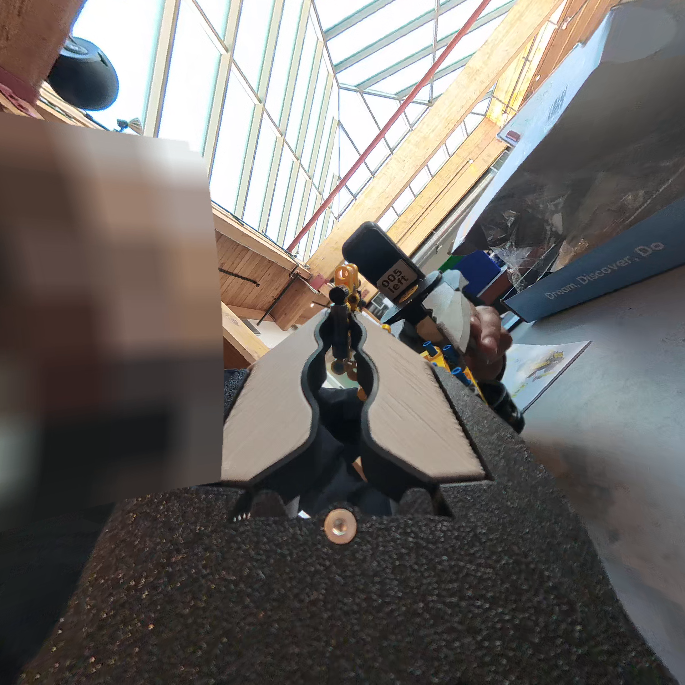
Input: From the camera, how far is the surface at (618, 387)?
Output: 20.9 centimetres.
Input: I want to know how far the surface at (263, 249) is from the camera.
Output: 421.9 centimetres.
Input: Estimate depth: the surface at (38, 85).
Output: 155.4 centimetres.
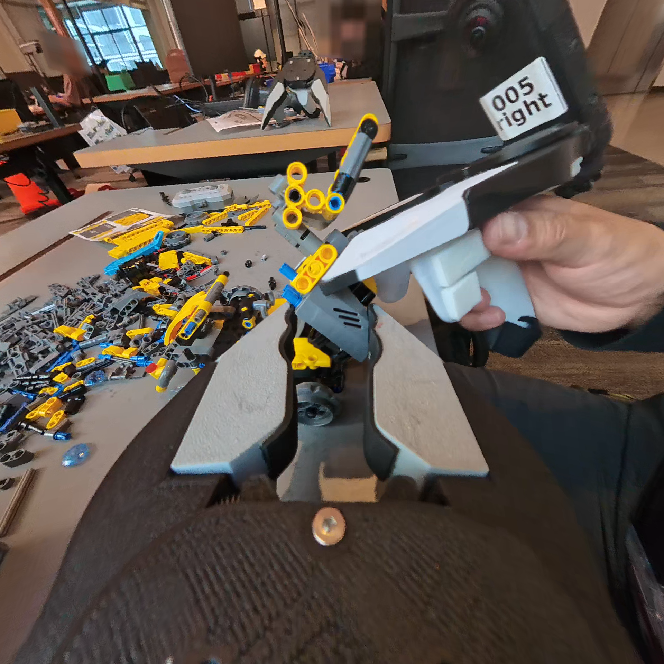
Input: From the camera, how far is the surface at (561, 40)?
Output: 13.2 centimetres.
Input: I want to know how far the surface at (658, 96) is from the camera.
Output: 386.2 centimetres.
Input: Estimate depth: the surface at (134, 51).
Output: 482.1 centimetres.
